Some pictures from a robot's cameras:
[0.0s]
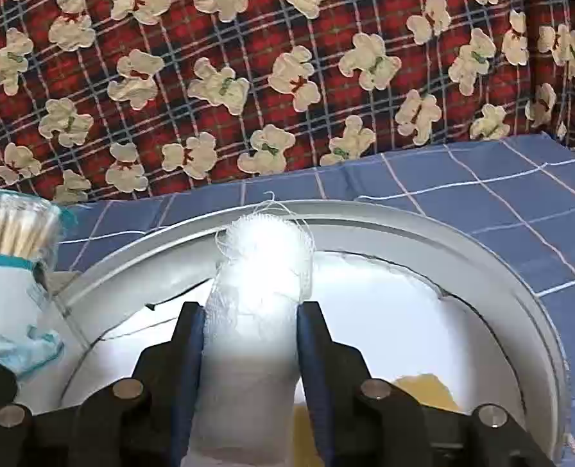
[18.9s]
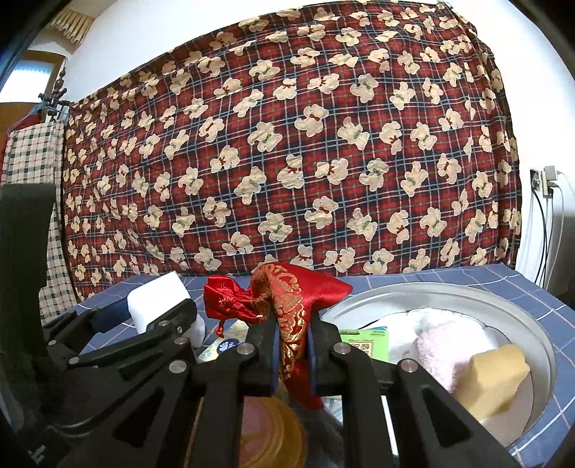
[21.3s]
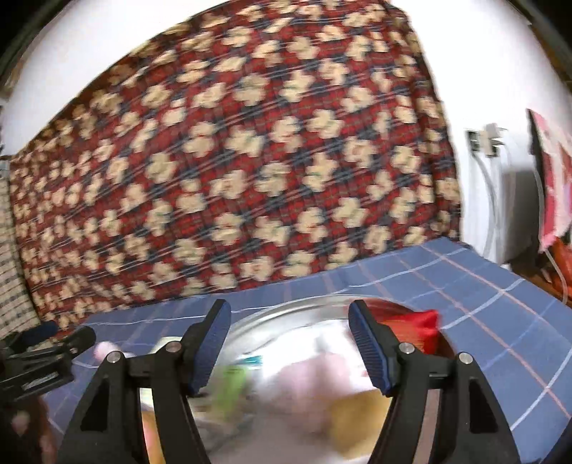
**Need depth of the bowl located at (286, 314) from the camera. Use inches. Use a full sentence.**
In this image, the depth of the bowl located at (286, 314) is roughly 12 inches.

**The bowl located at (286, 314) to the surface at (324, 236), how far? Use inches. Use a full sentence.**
The real-world distance between the bowl located at (286, 314) and the surface at (324, 236) is approximately 10 inches.

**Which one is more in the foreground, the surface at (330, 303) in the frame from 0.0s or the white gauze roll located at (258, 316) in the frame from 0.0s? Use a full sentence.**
For the surface at (330, 303) in the frame from 0.0s versus the white gauze roll located at (258, 316) in the frame from 0.0s, closer to the camera is the white gauze roll located at (258, 316) in the frame from 0.0s.

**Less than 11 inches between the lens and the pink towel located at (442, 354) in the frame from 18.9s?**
yep

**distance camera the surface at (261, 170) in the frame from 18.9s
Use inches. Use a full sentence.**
The range from the camera to the surface at (261, 170) in the frame from 18.9s is 18 inches.

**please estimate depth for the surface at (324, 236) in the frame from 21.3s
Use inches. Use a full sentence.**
From the lens, the surface at (324, 236) in the frame from 21.3s is about 20 inches away.

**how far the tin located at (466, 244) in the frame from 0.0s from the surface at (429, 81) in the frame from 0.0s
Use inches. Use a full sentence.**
Going straight from the tin located at (466, 244) in the frame from 0.0s to the surface at (429, 81) in the frame from 0.0s covers 13 inches.

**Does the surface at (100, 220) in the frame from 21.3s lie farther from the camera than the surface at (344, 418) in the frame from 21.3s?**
yep

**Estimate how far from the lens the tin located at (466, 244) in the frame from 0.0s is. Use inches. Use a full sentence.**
Looking through the camera, the tin located at (466, 244) in the frame from 0.0s is about 8 inches away.

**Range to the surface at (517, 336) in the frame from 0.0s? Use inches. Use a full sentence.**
The camera sees the surface at (517, 336) in the frame from 0.0s at a depth of 7 inches.

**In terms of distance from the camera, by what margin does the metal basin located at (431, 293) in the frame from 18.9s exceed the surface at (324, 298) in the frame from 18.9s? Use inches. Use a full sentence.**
Measured from the camera, the metal basin located at (431, 293) in the frame from 18.9s sits behind the surface at (324, 298) in the frame from 18.9s by 7 inches.

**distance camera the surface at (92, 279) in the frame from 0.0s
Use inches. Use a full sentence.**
The surface at (92, 279) in the frame from 0.0s sits 9 inches from the camera.

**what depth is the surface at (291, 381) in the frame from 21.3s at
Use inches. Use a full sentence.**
The camera sees the surface at (291, 381) in the frame from 21.3s at a depth of 7 inches.

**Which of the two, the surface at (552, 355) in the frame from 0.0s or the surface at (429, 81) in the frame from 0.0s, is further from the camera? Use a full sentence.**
Of the surface at (552, 355) in the frame from 0.0s and the surface at (429, 81) in the frame from 0.0s, the one sitting further away is the surface at (429, 81) in the frame from 0.0s.

